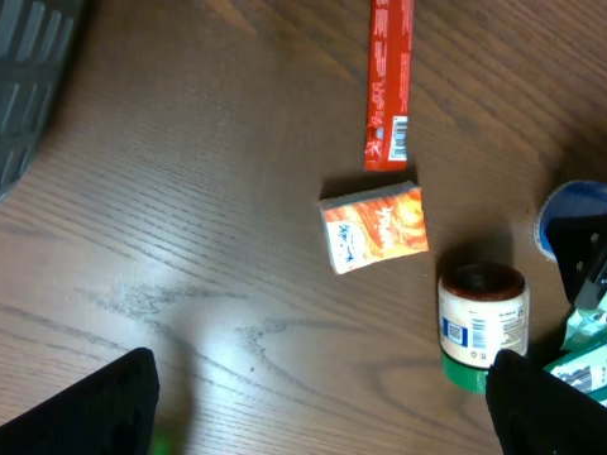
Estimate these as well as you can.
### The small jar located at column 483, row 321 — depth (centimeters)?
29.0

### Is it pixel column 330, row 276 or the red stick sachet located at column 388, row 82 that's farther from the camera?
pixel column 330, row 276

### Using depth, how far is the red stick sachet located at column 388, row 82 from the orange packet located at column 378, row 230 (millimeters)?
105

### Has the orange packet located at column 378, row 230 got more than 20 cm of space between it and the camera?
yes

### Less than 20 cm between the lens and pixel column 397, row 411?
no

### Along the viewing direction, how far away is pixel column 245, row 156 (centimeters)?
29.9

